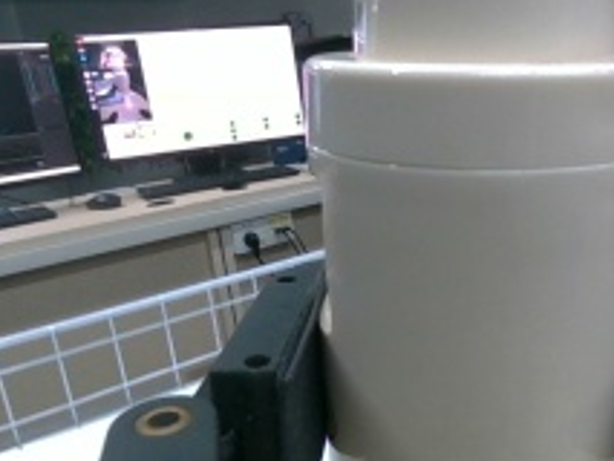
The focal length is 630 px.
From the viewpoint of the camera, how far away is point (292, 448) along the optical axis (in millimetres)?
76

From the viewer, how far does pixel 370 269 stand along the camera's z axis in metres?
0.07

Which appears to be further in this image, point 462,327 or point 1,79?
point 1,79

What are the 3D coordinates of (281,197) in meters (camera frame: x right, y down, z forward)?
(-0.060, -0.086, 1.691)

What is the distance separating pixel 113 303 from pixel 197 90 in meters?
0.72

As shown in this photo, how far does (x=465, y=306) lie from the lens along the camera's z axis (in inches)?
2.64

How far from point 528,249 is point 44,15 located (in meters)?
5.22

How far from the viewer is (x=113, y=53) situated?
1.87 m

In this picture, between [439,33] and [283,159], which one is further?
[283,159]

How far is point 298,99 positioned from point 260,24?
9.58 inches

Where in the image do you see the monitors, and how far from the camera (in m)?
[194,90], 1.943 m

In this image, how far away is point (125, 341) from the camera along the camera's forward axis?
1558 millimetres

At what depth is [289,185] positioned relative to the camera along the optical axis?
1750 millimetres

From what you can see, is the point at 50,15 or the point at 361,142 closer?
the point at 361,142

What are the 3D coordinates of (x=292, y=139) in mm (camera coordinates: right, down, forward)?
(-36, -287, 2045)

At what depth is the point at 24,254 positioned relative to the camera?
1424mm

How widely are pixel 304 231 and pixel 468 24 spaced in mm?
1689

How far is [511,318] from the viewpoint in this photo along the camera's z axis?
0.218ft
